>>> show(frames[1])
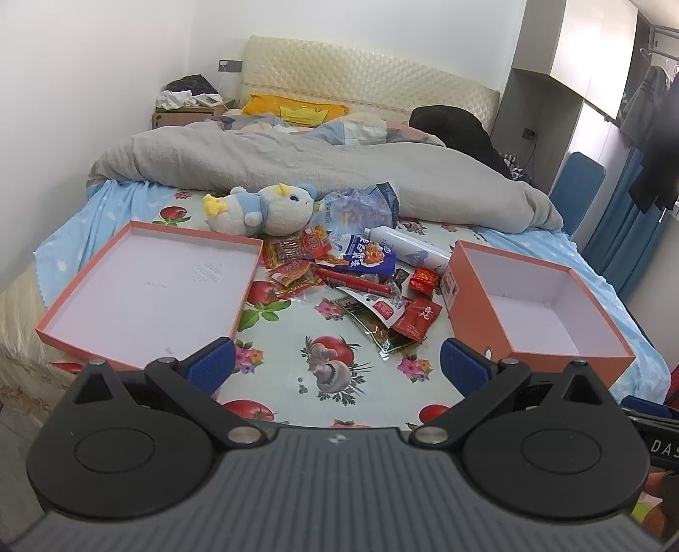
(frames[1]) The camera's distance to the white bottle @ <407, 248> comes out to 693 mm.
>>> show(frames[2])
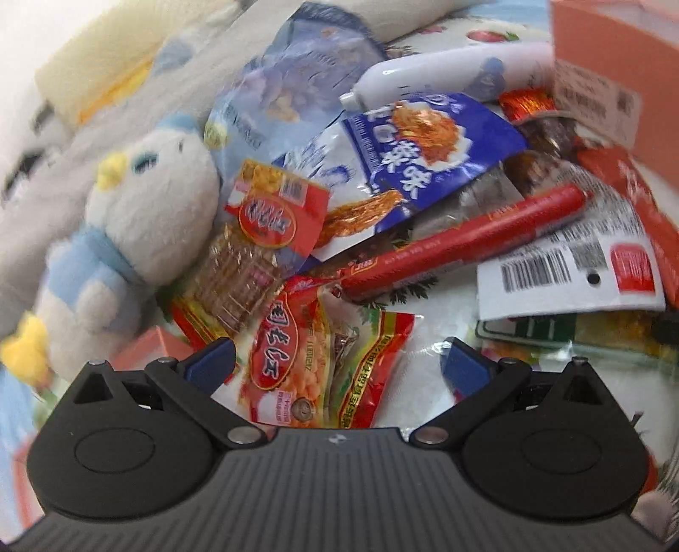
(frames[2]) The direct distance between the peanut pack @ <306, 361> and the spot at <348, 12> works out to 326 mm.
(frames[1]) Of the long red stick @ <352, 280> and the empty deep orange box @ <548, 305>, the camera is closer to the long red stick.
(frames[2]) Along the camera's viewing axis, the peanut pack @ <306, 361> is 154 mm out.
